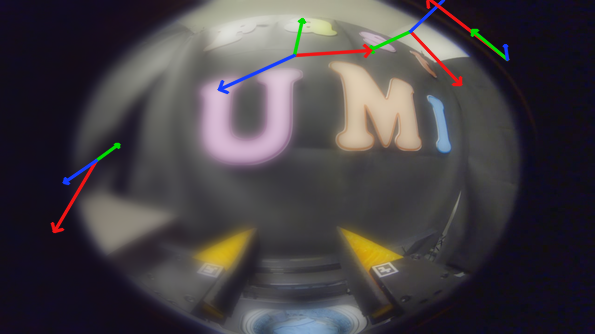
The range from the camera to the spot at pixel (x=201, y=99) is 33.6 cm.
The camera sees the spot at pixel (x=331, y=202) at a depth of 38.5 cm.
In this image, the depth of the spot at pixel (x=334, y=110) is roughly 34.5 cm.
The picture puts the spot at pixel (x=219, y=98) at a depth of 33.5 cm.
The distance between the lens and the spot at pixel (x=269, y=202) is 38.3 cm.
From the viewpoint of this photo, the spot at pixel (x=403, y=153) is 37.4 cm away.
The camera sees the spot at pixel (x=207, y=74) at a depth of 32.1 cm.
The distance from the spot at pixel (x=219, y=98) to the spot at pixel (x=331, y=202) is 45.7 cm.
